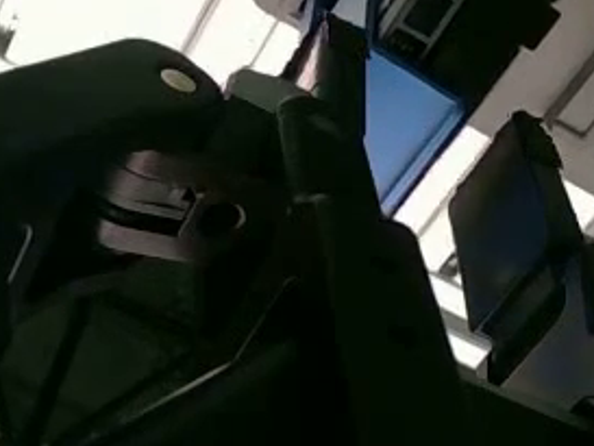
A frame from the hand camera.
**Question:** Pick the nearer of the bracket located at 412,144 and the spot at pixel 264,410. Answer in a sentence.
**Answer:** That's the spot at pixel 264,410.

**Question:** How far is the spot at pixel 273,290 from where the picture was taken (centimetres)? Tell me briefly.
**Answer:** About 10.1 cm from the camera.

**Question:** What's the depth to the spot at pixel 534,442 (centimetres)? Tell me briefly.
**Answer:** Depth: 8.8 cm.

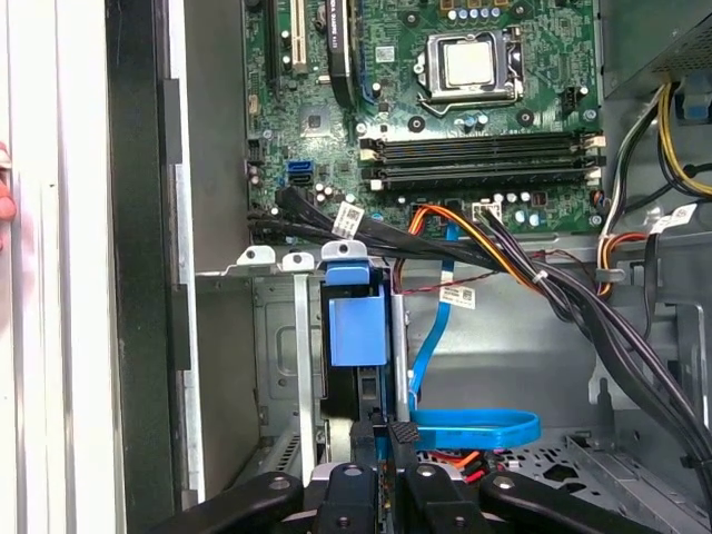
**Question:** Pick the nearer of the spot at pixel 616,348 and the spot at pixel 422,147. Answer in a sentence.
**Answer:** That's the spot at pixel 616,348.

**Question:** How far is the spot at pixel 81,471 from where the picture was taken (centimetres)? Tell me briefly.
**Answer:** About 34.5 cm from the camera.

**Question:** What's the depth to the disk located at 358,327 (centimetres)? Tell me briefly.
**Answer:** Depth: 17.1 cm.

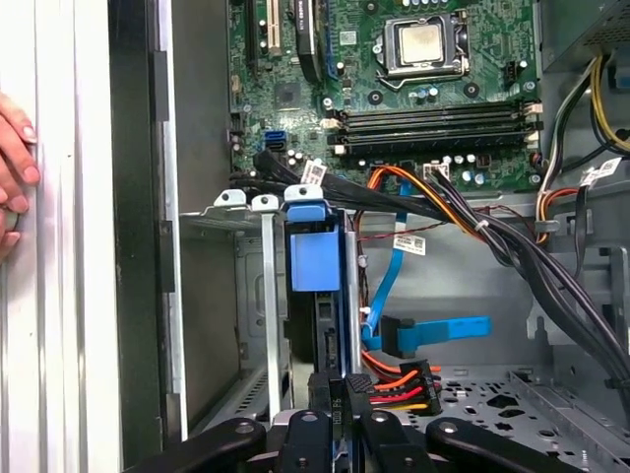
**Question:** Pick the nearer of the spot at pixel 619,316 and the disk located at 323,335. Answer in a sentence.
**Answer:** That's the disk located at 323,335.

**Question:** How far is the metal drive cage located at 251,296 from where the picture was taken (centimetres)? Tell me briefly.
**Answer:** About 33.6 cm from the camera.

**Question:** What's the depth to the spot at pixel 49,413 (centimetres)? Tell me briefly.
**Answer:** Depth: 36.5 cm.

